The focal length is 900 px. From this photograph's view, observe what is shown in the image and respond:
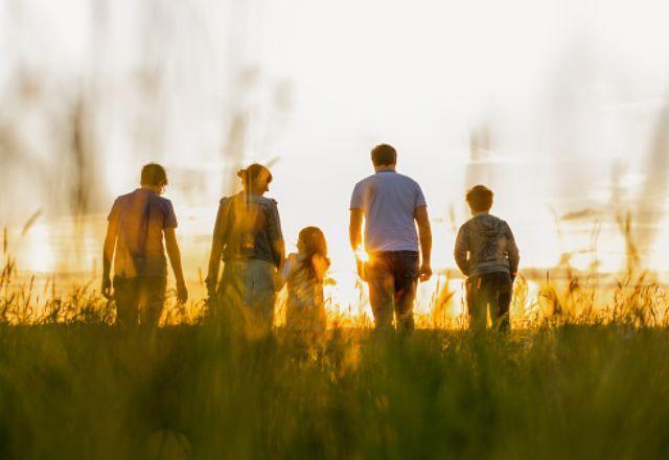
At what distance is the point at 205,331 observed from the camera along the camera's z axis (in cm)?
269

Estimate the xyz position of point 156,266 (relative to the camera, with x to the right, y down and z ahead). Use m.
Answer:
(-1.26, 0.25, 6.35)

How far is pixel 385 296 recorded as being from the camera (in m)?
6.96

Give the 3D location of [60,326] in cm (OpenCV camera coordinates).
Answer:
(-106, 37, 346)

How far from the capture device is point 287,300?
420cm

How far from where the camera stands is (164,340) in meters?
2.91

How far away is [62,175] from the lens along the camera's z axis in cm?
286

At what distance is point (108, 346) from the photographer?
115 inches

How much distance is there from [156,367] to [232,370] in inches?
13.0

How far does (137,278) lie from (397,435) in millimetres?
4660

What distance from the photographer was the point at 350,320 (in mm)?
4375

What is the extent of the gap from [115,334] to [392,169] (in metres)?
4.56

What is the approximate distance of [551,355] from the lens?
321 centimetres

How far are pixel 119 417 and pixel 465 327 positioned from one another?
224cm

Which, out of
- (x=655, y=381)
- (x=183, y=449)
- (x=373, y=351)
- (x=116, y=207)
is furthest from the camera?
(x=116, y=207)

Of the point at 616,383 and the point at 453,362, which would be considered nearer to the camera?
the point at 616,383

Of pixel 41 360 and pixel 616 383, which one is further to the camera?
pixel 41 360

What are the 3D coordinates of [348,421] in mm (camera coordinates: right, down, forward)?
(41, 554, 2596)

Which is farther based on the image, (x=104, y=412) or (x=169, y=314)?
(x=169, y=314)

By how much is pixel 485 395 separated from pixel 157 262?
4.14 meters

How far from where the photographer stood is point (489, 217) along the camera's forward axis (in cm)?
790

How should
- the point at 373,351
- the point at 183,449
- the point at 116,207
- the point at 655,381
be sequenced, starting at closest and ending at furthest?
the point at 183,449, the point at 655,381, the point at 373,351, the point at 116,207

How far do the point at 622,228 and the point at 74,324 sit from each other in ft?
7.15
